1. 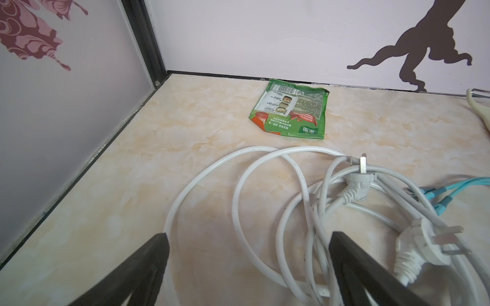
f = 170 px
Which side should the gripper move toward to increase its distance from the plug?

left

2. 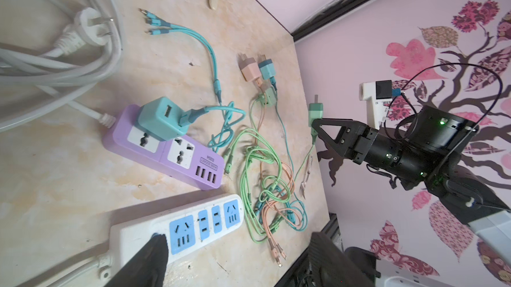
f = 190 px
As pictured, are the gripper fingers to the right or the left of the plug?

right

